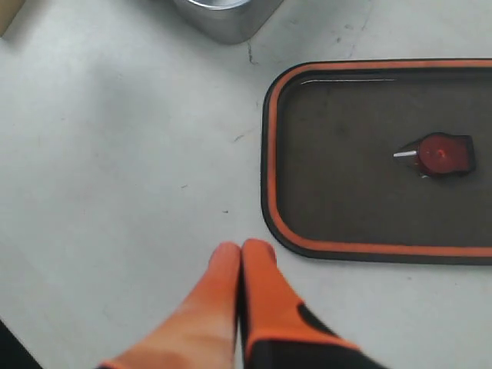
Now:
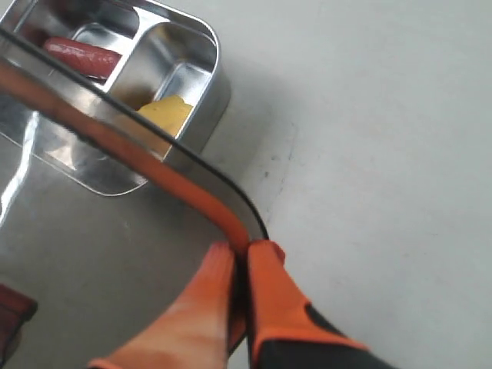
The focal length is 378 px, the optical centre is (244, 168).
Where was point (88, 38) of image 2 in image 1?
out of view
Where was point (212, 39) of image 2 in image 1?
out of view
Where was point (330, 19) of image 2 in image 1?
out of view
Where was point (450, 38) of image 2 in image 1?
out of view
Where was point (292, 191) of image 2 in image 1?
[362, 57]
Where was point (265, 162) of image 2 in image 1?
[338, 29]
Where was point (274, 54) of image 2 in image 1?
out of view
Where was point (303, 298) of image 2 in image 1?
on the gripper
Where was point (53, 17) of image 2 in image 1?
out of view
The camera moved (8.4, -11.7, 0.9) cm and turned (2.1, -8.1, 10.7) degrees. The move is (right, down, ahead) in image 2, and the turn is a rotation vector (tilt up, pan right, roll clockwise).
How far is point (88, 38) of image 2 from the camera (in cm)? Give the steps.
Same point in image 1: out of view, so can't triangulate
Estimated depth ≈ 38.5 cm
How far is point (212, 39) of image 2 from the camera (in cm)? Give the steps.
Same point in image 1: out of view, so can't triangulate
Estimated depth ≈ 28.0 cm
